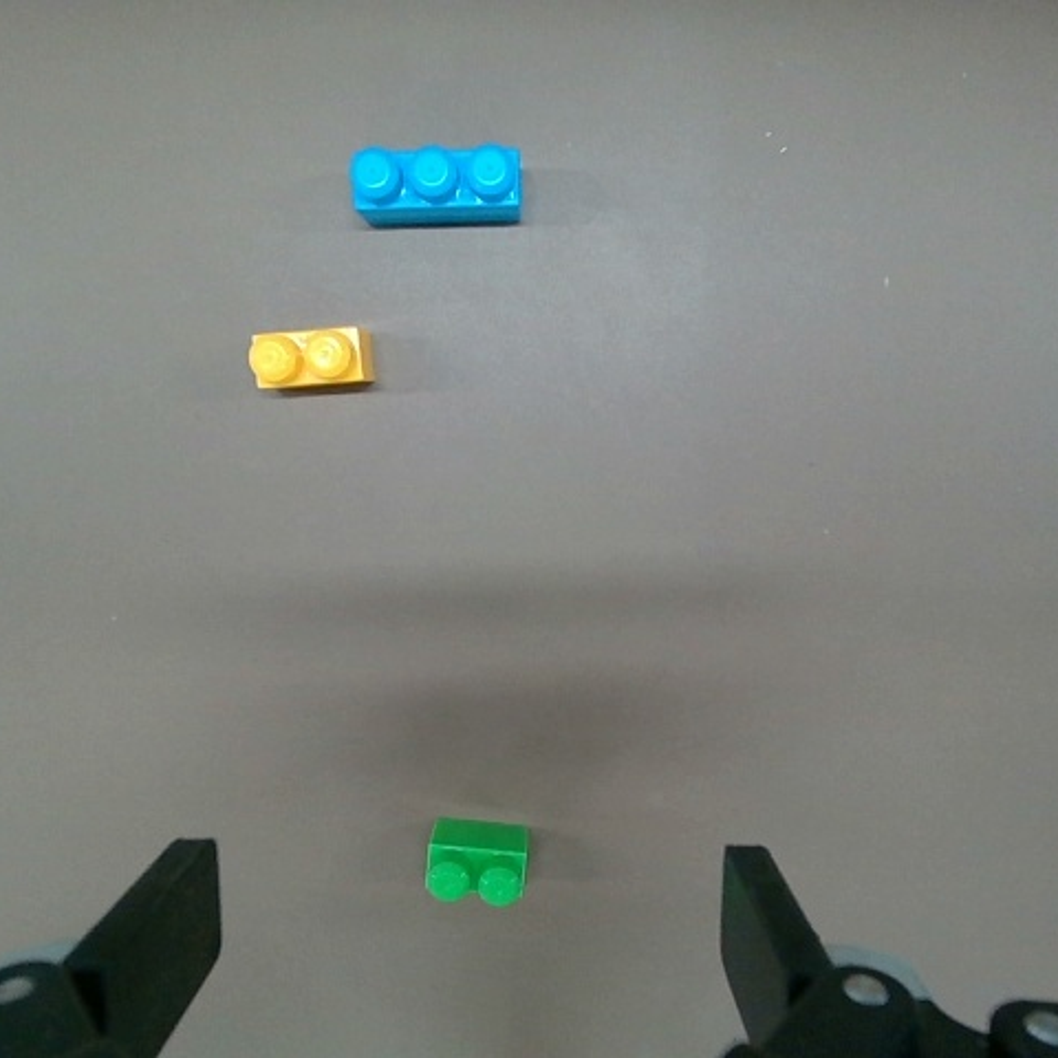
Does the yellow block @ (285,358) lie within pixel columns 0 to width / 2? yes
If you stuck a marker halfway between the yellow block @ (285,358) and the green brick @ (474,858), which side of the marker would the green brick @ (474,858) be on, left or right? right
